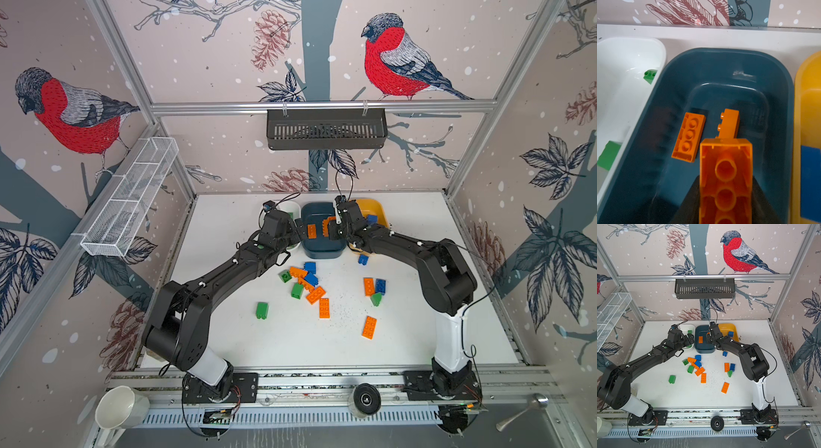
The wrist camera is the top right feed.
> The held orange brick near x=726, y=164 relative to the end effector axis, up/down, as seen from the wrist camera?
23 mm up.
